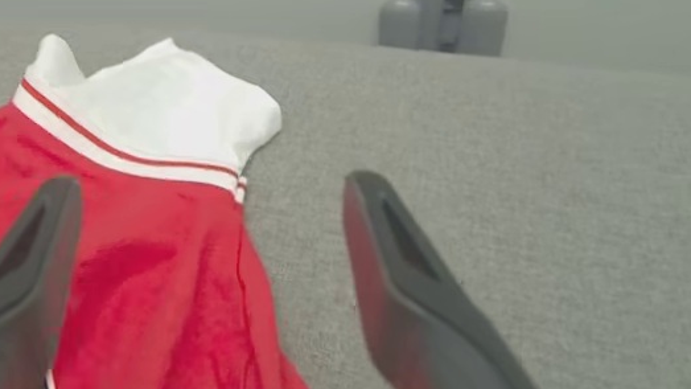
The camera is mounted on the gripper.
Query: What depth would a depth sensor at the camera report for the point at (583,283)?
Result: 10 inches
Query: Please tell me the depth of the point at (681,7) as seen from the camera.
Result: 24 inches
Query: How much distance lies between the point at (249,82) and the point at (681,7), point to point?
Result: 17 inches
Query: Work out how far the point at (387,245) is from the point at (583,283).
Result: 7 inches
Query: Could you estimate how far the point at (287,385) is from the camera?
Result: 8 inches
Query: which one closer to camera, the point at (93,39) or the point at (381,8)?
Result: the point at (93,39)
